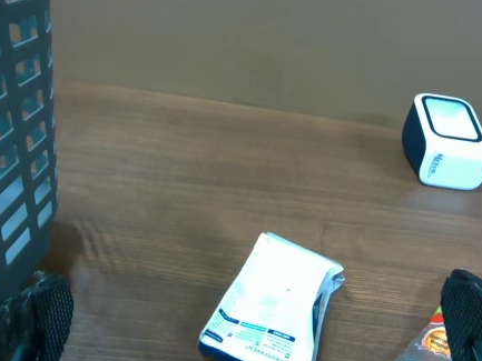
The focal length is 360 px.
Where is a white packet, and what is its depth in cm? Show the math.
Position in the image: (264, 326)
Endpoints: (229, 290), (320, 330)
Span in the image = sqrt((320 - 229)^2 + (330 - 290)^2) = 99 px
Physical span: about 7.2 cm
Distance = focal length * physical span / span in the image = 360 * 7.2 / 99 = 26.2 cm
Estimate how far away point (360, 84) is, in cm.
59.2
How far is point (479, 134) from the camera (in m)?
0.47
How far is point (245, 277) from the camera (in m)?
0.28
